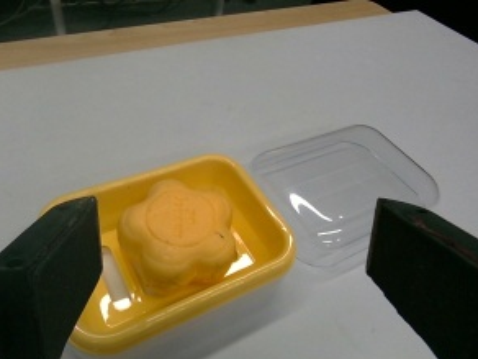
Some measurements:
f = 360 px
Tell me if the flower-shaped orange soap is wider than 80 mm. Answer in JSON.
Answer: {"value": false}
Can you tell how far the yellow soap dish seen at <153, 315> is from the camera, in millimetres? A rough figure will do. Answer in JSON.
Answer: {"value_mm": 164}
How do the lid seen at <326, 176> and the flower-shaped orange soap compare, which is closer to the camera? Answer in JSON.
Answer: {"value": "flower-shaped orange soap"}
